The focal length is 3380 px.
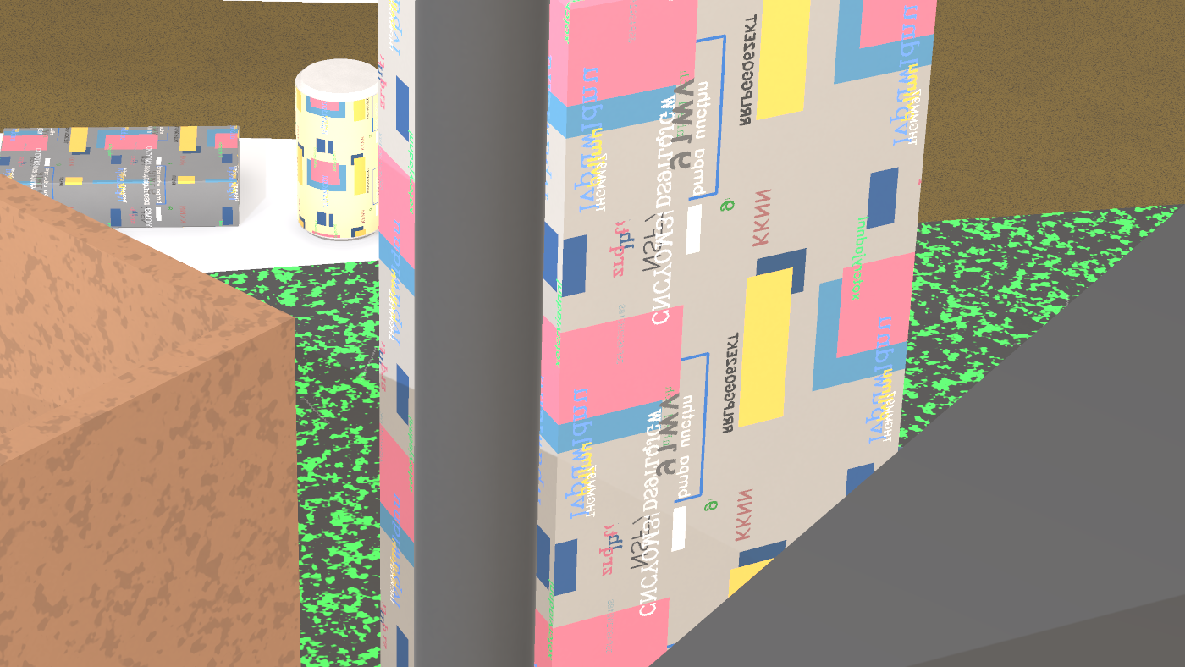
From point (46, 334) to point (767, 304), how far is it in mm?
121

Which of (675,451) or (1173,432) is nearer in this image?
(1173,432)

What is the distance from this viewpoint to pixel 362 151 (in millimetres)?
2475

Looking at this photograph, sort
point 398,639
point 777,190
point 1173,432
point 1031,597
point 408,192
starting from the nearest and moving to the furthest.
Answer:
point 1031,597 < point 1173,432 < point 777,190 < point 408,192 < point 398,639

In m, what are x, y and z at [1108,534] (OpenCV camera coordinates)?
(0.059, 0.023, 0.385)

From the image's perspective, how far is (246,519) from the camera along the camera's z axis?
496mm

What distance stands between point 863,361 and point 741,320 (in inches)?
1.12

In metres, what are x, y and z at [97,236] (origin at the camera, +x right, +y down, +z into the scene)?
(-0.074, -0.015, 0.507)

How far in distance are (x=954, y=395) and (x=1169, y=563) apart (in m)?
0.42

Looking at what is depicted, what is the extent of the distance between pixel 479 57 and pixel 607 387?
26.9 centimetres

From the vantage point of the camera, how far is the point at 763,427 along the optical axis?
0.57m

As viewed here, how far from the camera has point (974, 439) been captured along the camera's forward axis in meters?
0.40

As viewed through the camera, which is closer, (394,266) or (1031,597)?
(1031,597)

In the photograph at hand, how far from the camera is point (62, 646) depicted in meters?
0.47

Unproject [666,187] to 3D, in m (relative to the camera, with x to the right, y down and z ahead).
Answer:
(0.012, -0.023, 0.542)

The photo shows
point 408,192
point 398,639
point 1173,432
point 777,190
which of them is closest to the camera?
point 1173,432

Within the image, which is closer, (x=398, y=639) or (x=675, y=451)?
(x=675, y=451)

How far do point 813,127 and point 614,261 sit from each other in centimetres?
4.0

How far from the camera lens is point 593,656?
0.58m

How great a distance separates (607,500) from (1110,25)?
240.6 centimetres

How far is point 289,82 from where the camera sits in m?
2.77

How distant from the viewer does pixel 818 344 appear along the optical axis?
0.57 meters

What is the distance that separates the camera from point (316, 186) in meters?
2.49
